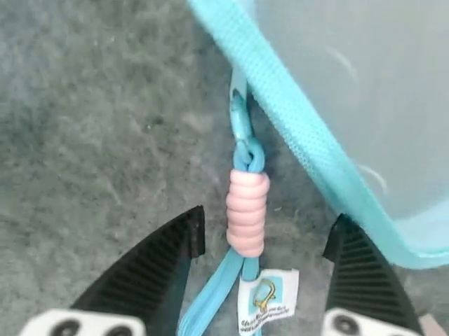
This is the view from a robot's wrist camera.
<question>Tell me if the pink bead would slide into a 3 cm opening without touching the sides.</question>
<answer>yes</answer>
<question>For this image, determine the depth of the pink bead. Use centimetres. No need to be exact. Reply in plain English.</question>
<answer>12 cm from the camera.</answer>
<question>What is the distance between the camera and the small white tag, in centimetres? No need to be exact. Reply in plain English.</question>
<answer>Depth: 15 cm.</answer>
